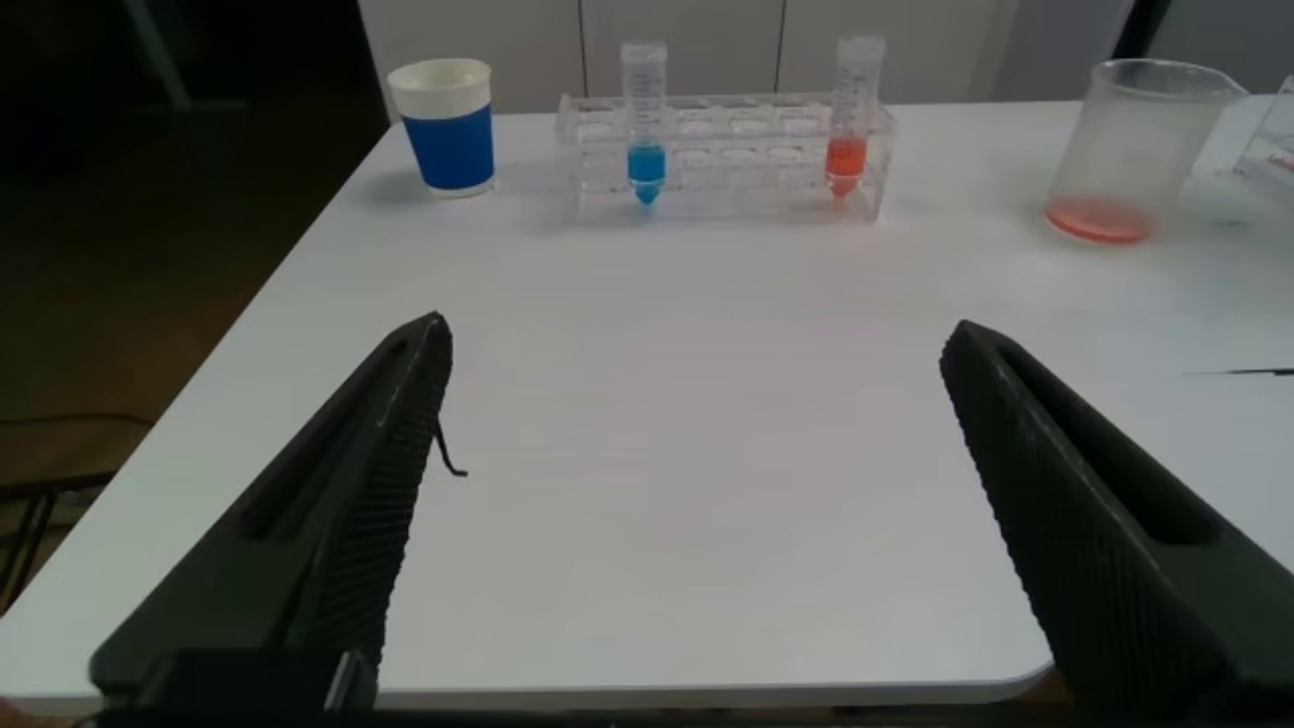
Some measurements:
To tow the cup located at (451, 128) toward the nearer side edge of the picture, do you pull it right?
no
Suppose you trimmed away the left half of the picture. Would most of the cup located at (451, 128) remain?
no
